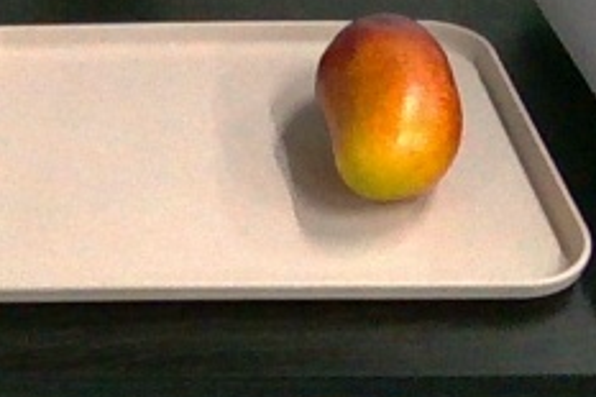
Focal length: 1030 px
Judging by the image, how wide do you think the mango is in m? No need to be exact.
about 0.06m
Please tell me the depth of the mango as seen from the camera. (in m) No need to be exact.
about 0.44m
